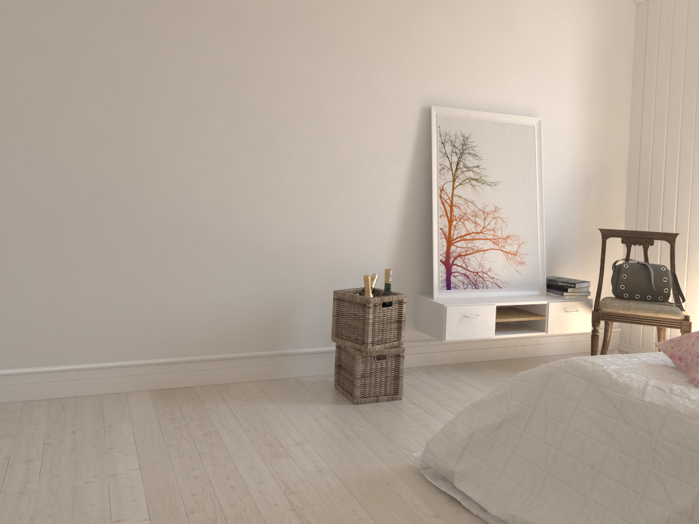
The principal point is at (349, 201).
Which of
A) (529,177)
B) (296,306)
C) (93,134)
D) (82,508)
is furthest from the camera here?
(529,177)

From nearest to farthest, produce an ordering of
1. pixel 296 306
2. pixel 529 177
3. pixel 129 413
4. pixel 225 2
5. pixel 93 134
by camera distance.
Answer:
1. pixel 129 413
2. pixel 93 134
3. pixel 225 2
4. pixel 296 306
5. pixel 529 177

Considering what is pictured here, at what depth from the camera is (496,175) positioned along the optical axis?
3831mm

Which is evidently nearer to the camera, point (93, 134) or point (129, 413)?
point (129, 413)

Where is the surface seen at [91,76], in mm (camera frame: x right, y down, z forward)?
(-1253, -610, 2929)

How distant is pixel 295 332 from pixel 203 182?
986 millimetres

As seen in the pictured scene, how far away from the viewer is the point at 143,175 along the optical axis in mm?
3041

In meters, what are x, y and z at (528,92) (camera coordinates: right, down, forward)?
(1.18, -0.72, 4.00)

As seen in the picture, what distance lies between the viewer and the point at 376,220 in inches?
141

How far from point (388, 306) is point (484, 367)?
3.42 feet

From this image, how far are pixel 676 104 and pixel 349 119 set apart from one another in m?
2.26

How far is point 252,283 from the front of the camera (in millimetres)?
3286

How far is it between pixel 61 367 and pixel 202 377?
683mm

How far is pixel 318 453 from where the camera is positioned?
243 cm

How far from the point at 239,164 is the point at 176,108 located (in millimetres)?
431

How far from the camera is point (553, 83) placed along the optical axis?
161 inches

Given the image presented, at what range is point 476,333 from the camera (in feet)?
11.4

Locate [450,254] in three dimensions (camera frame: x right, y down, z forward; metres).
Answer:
(0.61, 0.32, 3.64)

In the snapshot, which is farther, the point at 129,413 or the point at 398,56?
the point at 398,56

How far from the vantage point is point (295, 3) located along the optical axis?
3331mm

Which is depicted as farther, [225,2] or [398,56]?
[398,56]

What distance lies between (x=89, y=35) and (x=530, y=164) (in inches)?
107

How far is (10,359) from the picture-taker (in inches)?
111
